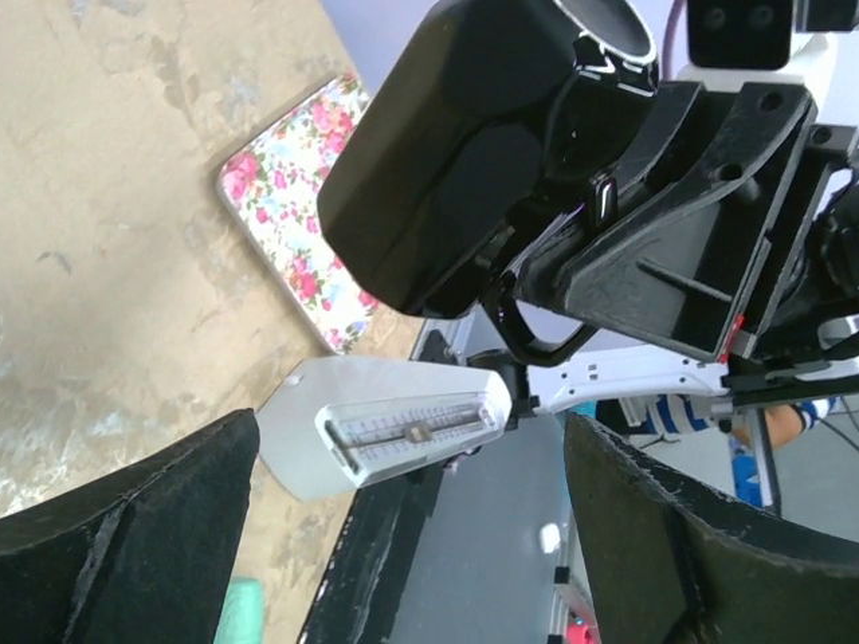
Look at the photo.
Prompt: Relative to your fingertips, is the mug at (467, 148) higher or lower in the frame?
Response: The mug at (467, 148) is higher in the frame.

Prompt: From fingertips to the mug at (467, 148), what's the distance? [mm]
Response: Estimated at 77 mm.

